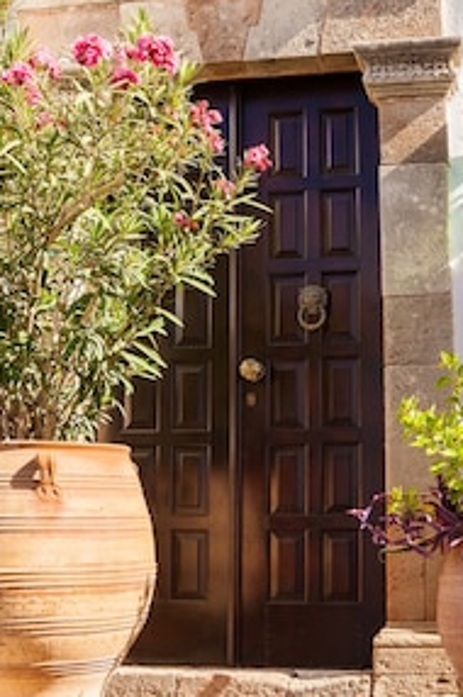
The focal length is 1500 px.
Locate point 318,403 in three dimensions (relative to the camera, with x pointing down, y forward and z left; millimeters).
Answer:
(201, 5611, -318)

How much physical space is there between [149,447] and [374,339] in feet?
3.09

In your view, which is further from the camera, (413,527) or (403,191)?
(403,191)

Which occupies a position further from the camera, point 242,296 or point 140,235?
point 242,296

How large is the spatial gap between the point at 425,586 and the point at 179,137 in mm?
1806

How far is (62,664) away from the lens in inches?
176

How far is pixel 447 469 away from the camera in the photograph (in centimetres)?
443

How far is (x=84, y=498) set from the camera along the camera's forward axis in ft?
14.9

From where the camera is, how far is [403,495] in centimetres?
455

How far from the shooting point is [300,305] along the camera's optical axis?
564 centimetres

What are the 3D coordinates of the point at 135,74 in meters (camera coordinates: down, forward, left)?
(-0.82, 4.46, 0.29)

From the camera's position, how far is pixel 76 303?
4648 mm

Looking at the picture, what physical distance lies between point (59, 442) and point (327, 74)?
1952 millimetres

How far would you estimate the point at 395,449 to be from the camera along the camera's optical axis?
17.5 ft

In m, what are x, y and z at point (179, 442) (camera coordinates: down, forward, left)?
(0.35, 5.72, 0.20)

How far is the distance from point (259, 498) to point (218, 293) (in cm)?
78

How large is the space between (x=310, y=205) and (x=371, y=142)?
0.33 metres

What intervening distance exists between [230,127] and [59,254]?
55.2 inches

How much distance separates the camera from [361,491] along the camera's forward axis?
5.54 metres

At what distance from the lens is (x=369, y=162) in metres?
5.67

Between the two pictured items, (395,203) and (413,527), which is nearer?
(413,527)
